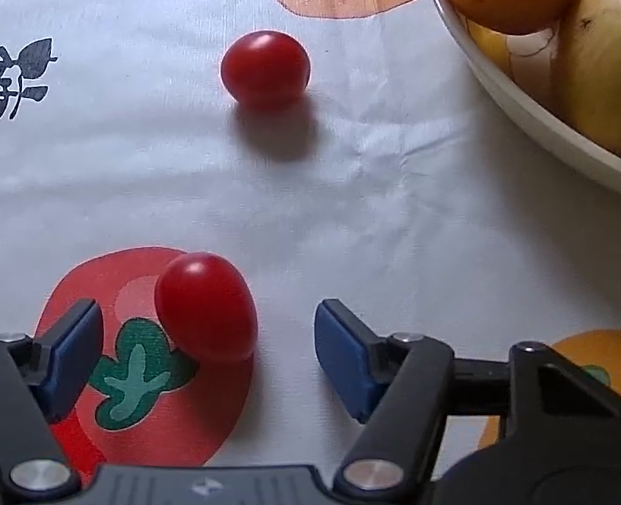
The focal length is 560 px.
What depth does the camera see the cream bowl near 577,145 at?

I'd say 163 millimetres.

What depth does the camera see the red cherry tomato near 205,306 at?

I'd say 159 millimetres.

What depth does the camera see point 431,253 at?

I'd say 187 millimetres.

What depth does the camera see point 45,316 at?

I'd say 182 millimetres.

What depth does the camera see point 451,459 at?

I'd say 141 millimetres.

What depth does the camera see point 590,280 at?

I'd say 180 millimetres.

